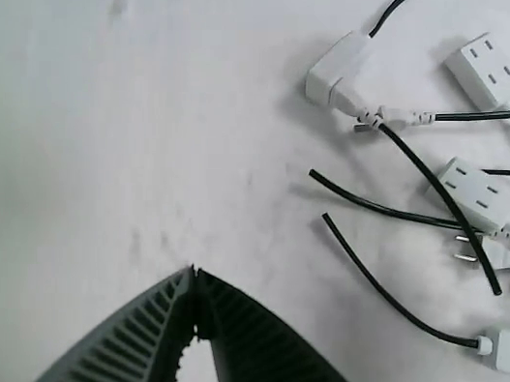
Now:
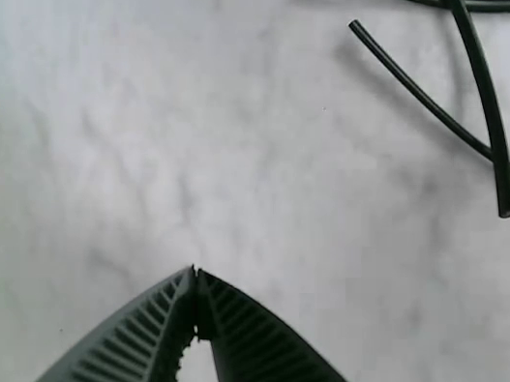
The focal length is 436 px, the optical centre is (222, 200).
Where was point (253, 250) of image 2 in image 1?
hidden
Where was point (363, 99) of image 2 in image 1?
[325, 256]
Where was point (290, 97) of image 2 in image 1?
[285, 248]
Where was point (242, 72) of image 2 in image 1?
[259, 229]
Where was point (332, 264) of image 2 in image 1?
hidden
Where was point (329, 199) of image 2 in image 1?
[301, 312]
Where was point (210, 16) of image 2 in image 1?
[243, 194]
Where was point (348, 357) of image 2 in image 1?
out of view
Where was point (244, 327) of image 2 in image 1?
on the gripper
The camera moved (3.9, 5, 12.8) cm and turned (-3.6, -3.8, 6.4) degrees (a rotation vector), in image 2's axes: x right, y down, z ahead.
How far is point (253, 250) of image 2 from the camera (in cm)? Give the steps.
In image 1: hidden, so can't triangulate
Estimated depth ≈ 17.0 cm
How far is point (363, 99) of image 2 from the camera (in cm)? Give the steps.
In image 1: (325, 256)
Lens distortion: small
With the camera's turn undone = (325, 256) rotated by (3.6, 3.8, -6.4) degrees = (360, 216)
Parallax in y = 216 − 99 = 117 px
Pixels from centre = 216 − 200 = 16 px
Depth = (focal length × move down − pixels from centre × move ahead) / parallax = (436 × 5 − 16 × 12.8) / 117 = (2180 − 204.8) / 117 = 1975.2 / 117 = 16.9 cm
